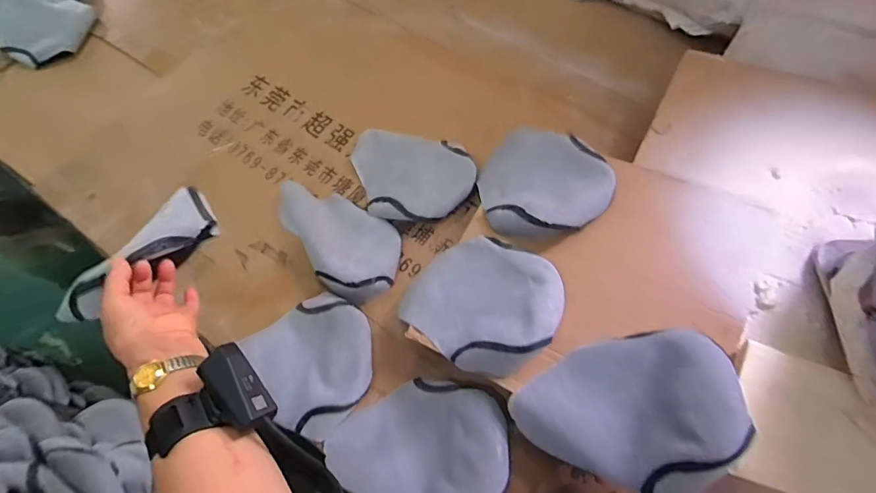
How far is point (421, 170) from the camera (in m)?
0.883
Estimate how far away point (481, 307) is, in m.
0.666
